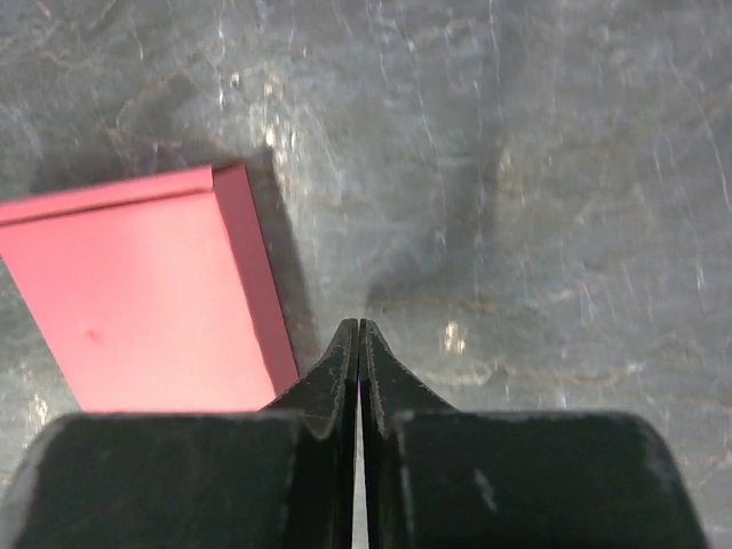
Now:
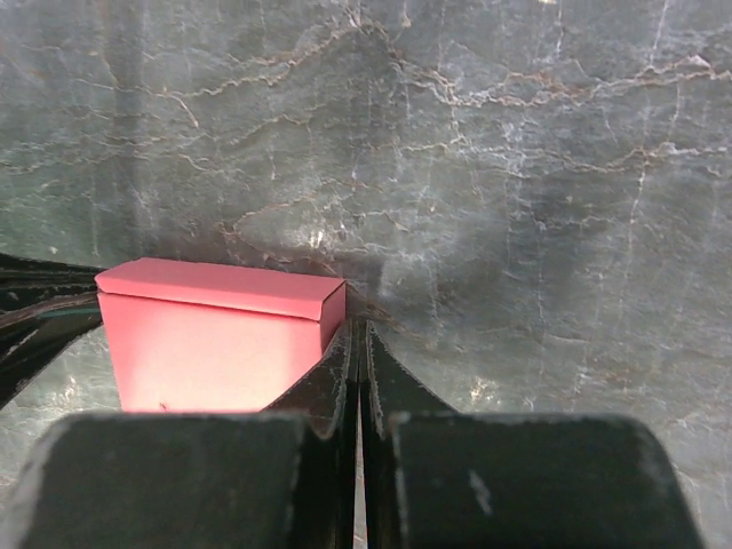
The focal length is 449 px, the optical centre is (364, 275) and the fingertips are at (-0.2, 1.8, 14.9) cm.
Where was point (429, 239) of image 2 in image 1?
[307, 86]
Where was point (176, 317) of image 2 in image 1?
[77, 228]
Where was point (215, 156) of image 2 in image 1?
[77, 46]
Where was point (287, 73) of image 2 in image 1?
out of view
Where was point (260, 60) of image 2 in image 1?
out of view
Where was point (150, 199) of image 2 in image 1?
[22, 112]
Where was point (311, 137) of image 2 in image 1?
[169, 2]
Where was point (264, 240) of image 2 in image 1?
[150, 129]
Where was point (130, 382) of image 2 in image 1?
[51, 318]
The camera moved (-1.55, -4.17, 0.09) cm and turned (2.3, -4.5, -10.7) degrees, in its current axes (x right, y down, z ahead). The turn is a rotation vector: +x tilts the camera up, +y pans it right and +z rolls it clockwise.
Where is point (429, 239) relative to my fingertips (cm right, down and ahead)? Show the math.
Same point in image 1: (307, 86)
Lens distortion: small
With the camera's turn undone = (307, 86) rotated by (-2.3, 4.5, 10.7) degrees = (377, 104)
Disparity in y = 104 - 239 = -135 px
Pixels from centre = 104 - 275 = -171 px
Depth = (focal length * move down - pixels from centre * move ahead) / disparity = (449 * (-4.17) - (-171) * 0.09) / (-135) = (-1872.33 - (-15.39)) / (-135) = -1856.94 / (-135) = 13.8 cm
Right of the camera = (x - centre x) * depth / focal length = (429 - 364) * 13.8 / 449 = 2.0 cm
Down from the camera = (y - centre y) * depth / focal length = (239 - 275) * 13.8 / 449 = -1.1 cm
From the fingertips = (right, down, depth) - fingertips = (2.0, -1.1, 13.8) - (-0.2, 1.8, 14.9) = (2.2, -2.9, -1.1) cm
Between the fingers? no
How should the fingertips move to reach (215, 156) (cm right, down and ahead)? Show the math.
Same point in image 1: (77, 46)
Lens distortion: small
With the camera's turn undone = (77, 46) rotated by (-2.3, 4.5, 10.7) degrees = (172, 34)
Disparity in y = 34 - 156 = -122 px
Pixels from centre = 34 - 275 = -241 px
Depth = (focal length * move down - pixels from centre * move ahead) / disparity = (449 * (-4.17) - (-241) * 0.09) / (-122) = (-1872.33 - (-21.69)) / (-122) = -1850.64 / (-122) = 15.2 cm
Right of the camera = (x - centre x) * depth / focal length = (215 - 364) * 15.2 / 449 = -5.0 cm
Down from the camera = (y - centre y) * depth / focal length = (156 - 275) * 15.2 / 449 = -4.0 cm
From the fingertips = (right, down, depth) - fingertips = (-5.0, -4.0, 15.2) - (-0.2, 1.8, 14.9) = (-4.8, -5.8, 0.3) cm
Between the fingers? no
